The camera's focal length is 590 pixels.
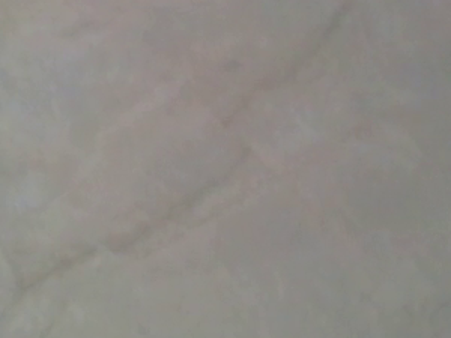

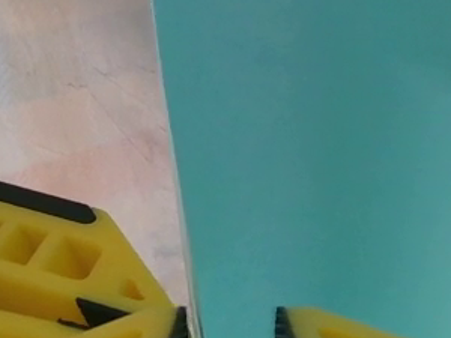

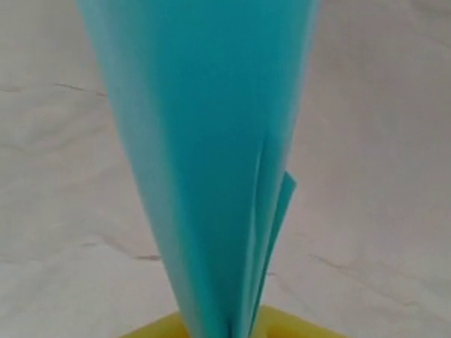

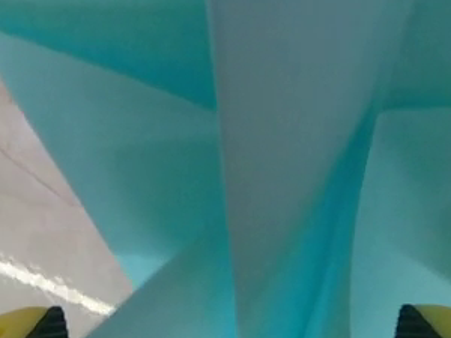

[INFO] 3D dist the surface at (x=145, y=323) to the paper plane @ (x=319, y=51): 5.2 cm
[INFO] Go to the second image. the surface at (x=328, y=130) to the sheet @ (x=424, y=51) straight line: 3.4 cm
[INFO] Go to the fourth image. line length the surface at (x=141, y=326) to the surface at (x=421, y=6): 6.7 cm
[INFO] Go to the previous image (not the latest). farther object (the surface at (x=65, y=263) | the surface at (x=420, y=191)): The surface at (x=420, y=191)
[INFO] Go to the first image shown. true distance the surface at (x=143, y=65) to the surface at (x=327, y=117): 12.3 cm
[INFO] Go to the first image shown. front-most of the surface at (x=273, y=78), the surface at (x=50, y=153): The surface at (x=273, y=78)
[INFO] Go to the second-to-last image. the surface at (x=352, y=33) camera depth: 22.0 cm
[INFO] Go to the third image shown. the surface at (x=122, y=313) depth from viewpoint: 20.7 cm
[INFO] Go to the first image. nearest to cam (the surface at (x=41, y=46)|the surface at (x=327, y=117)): The surface at (x=327, y=117)
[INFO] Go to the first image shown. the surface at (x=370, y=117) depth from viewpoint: 28.6 cm
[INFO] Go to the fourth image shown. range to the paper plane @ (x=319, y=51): 8.9 cm
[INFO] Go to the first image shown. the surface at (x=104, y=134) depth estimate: 35.2 cm
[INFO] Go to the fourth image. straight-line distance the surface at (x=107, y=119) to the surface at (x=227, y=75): 2.1 cm
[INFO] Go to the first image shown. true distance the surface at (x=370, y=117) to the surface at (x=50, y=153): 19.6 cm
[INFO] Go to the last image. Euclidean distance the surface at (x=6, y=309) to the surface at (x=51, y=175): 4.4 cm
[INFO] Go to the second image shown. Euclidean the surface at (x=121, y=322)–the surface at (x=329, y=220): 8.1 cm
